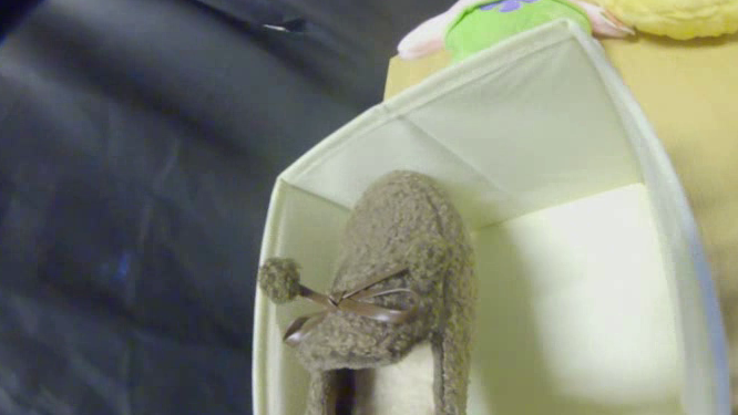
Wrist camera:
Point to the green plush toy, then give the depth in mm.
(502, 21), 267 mm

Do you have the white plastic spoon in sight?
no

